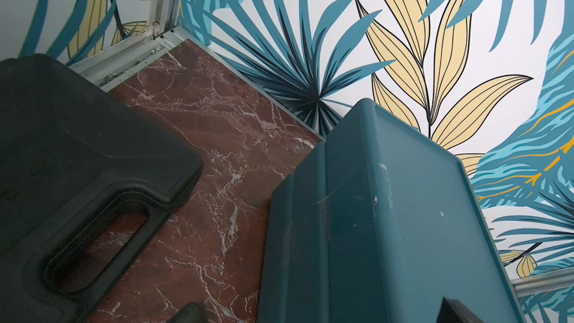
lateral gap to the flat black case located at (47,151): 23.6 cm left
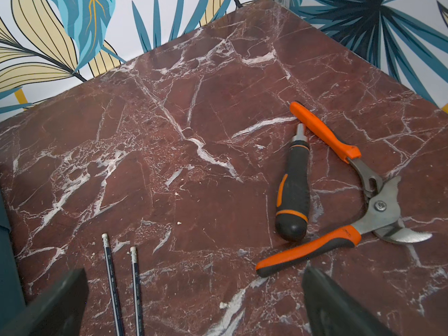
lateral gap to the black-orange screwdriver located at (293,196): 10.9 cm right
